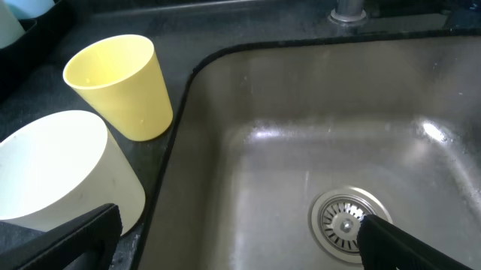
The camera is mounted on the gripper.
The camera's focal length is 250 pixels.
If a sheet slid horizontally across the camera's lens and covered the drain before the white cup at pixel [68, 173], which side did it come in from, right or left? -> right
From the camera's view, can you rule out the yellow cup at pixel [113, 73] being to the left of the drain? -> no
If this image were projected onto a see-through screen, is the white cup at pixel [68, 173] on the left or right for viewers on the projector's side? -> left
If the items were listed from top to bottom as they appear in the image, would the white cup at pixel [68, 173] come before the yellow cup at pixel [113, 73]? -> no
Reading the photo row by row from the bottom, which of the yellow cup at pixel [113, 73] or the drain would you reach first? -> the drain
